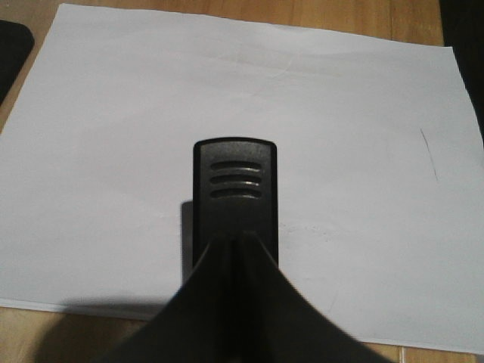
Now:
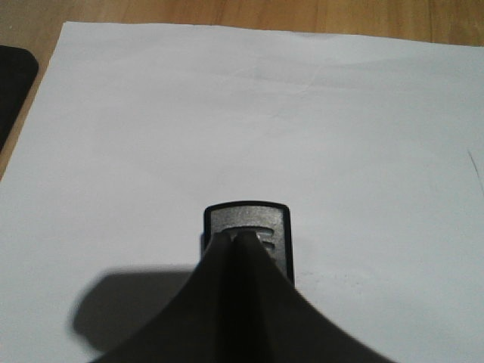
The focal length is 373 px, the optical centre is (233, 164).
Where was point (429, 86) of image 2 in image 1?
[389, 75]
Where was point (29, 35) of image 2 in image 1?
[25, 13]
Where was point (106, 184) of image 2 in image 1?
[97, 147]
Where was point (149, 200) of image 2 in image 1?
[138, 163]
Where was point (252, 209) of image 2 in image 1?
[241, 144]
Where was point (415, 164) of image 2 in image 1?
[375, 138]
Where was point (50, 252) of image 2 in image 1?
[41, 207]
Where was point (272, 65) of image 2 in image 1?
[253, 51]
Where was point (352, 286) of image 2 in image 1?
[320, 238]
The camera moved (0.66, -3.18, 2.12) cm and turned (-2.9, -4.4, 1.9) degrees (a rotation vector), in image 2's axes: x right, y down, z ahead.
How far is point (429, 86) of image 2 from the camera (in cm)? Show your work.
Match in image 1: (389, 75)
Lens distortion: small
Without the rotation = (389, 75) rotated by (2.9, 4.4, -1.9) degrees = (423, 45)
Shift in y = 45 - 86 = -41 px
Pixels from centre = 45 - 164 = -119 px
Depth = (focal length * move down - pixels from centre * move ahead) / shift = (373 * (-3.18) - (-119) * 2.12) / (-41) = (-1186.14 - (-252.28)) / (-41) = -933.86 / (-41) = 22.8 cm
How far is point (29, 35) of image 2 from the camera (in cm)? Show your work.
Match in image 1: (25, 13)
Lens distortion: small
Without the rotation = (25, 13) rotated by (2.9, 4.4, -1.9) degrees = (52, 3)
Shift in y = 3 - 35 = -32 px
Pixels from centre = 3 - 164 = -161 px
Depth = (focal length * move down - pixels from centre * move ahead) / shift = (373 * (-3.18) - (-161) * 2.12) / (-32) = (-1186.14 - (-341.32)) / (-32) = -844.82 / (-32) = 26.4 cm
